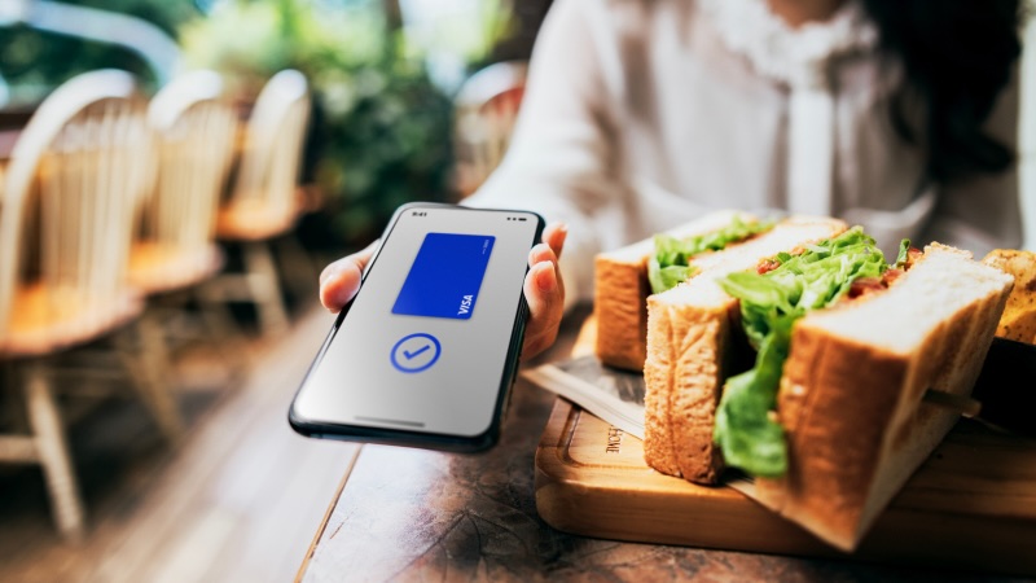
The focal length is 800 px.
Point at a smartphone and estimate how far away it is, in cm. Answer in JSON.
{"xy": [427, 333], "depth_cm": 32.8}
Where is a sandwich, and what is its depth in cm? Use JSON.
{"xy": [816, 372], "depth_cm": 26.8}
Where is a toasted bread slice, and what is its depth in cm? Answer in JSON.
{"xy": [878, 389], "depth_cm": 25.9}
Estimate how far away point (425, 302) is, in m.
0.34
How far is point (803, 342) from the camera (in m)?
0.27
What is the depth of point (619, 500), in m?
0.30
